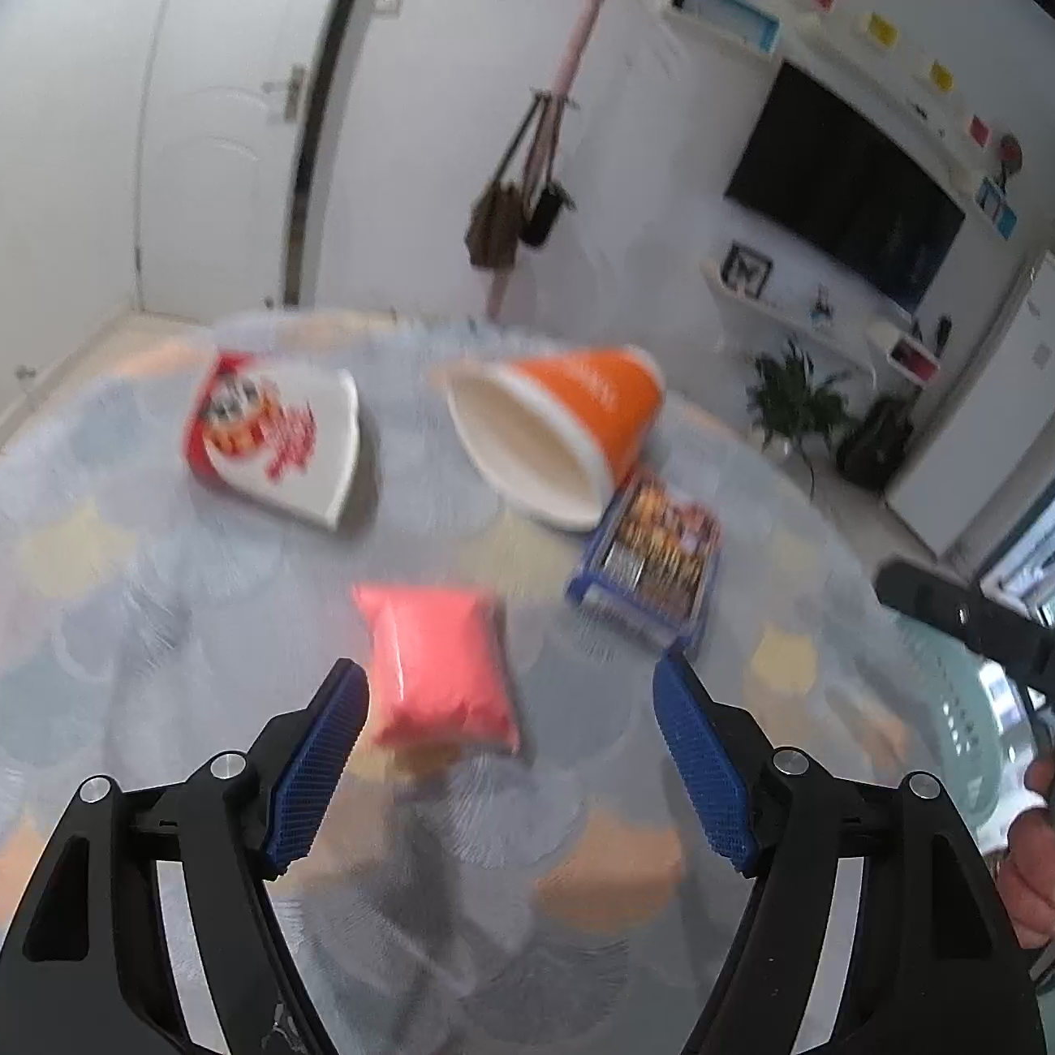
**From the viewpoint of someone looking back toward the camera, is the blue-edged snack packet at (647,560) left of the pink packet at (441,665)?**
yes

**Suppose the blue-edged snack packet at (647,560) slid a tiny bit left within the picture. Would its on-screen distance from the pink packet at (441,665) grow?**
no

